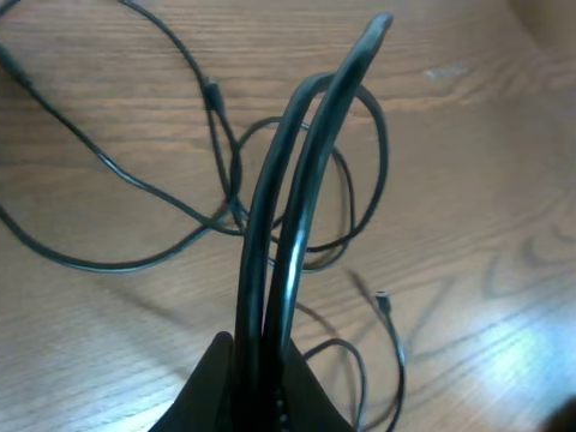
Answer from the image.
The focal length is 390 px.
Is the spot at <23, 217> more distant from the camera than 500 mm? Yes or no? No
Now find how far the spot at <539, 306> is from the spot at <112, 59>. Approximately 535 mm
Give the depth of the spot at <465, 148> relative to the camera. Approximately 489 mm
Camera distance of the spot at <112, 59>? Approximately 294 mm
